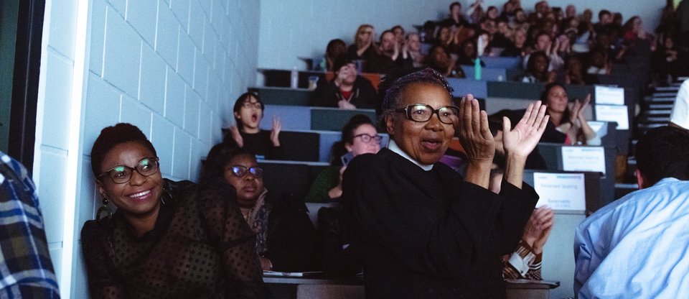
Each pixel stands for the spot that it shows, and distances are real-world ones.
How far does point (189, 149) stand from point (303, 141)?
1.53 metres

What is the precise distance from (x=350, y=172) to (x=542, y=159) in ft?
8.83

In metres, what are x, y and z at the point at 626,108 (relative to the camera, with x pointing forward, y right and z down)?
(5.90, 2.46, -0.35)

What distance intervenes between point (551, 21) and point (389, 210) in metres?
9.32

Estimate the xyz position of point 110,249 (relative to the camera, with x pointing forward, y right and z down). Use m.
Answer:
(1.80, -0.62, 0.27)

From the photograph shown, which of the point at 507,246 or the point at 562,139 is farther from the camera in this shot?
the point at 562,139

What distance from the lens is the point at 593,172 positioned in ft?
10.7

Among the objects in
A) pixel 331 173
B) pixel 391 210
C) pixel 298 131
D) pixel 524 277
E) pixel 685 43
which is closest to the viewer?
pixel 391 210

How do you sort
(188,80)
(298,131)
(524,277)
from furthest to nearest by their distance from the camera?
(298,131)
(188,80)
(524,277)

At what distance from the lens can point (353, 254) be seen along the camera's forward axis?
2203 mm

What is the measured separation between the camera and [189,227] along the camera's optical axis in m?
1.84

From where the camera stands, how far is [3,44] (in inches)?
55.1

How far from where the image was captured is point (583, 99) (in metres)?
6.10

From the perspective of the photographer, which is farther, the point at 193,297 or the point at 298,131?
the point at 298,131

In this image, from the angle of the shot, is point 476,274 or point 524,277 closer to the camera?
point 476,274

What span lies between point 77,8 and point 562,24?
954 cm

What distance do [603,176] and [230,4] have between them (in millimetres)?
2429

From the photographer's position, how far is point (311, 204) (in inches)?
125

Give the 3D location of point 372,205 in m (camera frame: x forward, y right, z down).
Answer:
(1.33, 0.05, 0.11)

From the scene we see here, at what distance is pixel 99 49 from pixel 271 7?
5.33m

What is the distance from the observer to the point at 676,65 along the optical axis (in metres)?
8.34

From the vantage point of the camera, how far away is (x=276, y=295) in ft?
9.19

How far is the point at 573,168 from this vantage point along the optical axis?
4156mm
